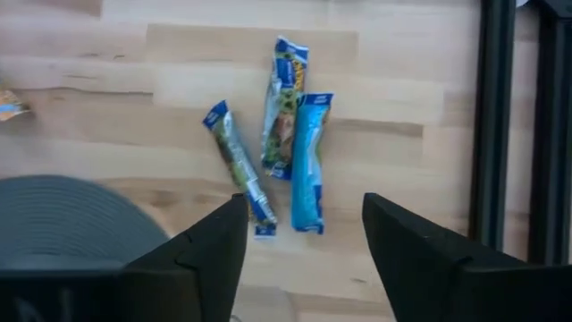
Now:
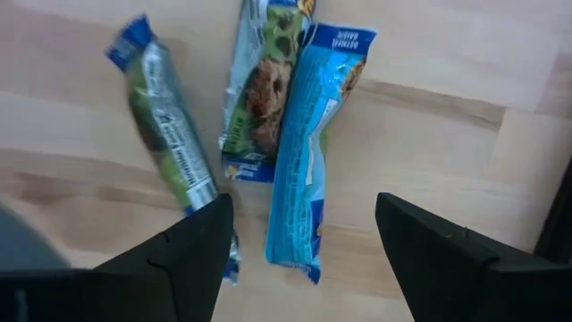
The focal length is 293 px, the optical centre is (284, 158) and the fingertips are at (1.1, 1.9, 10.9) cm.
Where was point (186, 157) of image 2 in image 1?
[245, 166]
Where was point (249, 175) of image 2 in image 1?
[278, 175]
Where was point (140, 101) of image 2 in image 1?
[222, 139]
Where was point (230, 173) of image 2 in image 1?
[267, 173]
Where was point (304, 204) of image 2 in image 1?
[308, 186]
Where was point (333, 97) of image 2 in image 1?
[317, 127]
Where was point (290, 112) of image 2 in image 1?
[296, 137]
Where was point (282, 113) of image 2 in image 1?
[293, 138]
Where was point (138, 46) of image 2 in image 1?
[220, 114]
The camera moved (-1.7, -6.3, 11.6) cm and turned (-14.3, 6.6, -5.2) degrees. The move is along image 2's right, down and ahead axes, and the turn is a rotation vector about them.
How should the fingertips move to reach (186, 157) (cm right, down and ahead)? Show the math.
Same point in image 1: (245, 166)
Lens distortion: small
Without the rotation = (245, 166) rotated by (14.3, -6.6, 5.2) degrees = (211, 86)
Parallax in y = 86 - 157 = -71 px
Pixels from centre = 86 - 158 = -72 px
Depth = (focal length · move down - pixels from centre · move ahead) / parallax = (293 · (-6.3) - (-72) · 11.6) / (-71) = (-1845.9 - (-835.2)) / (-71) = -1010.7 / (-71) = 14.2 cm
Right of the camera = (x - centre x) · depth / focal length = (186 - 284) · 14.2 / 293 = -4.7 cm
Down from the camera = (y - centre y) · depth / focal length = (157 - 158) · 14.2 / 293 = 0.0 cm
Offset = (right, down, depth) - fingertips = (-4.7, 0.0, 14.2) - (1.1, 1.9, 10.9) = (-5.8, -1.9, 3.3) cm
If I closed now, would that point be between the fingertips? no
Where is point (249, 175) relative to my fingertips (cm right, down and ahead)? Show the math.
Same point in image 1: (278, 175)
Lens distortion: small
Without the rotation = (278, 175) rotated by (14.3, -6.6, 5.2) degrees = (245, 99)
Parallax in y = 99 - 175 = -76 px
Pixels from centre = 99 - 158 = -59 px
Depth = (focal length · move down - pixels from centre · move ahead) / parallax = (293 · (-6.3) - (-59) · 11.6) / (-76) = (-1845.9 - (-684.4)) / (-76) = -1161.5 / (-76) = 15.3 cm
Right of the camera = (x - centre x) · depth / focal length = (249 - 284) · 15.3 / 293 = -1.8 cm
Down from the camera = (y - centre y) · depth / focal length = (175 - 158) · 15.3 / 293 = 0.9 cm
Offset = (right, down, depth) - fingertips = (-1.8, 0.9, 15.3) - (1.1, 1.9, 10.9) = (-2.9, -1.0, 4.4) cm
If I closed now, would that point be between the fingertips? no
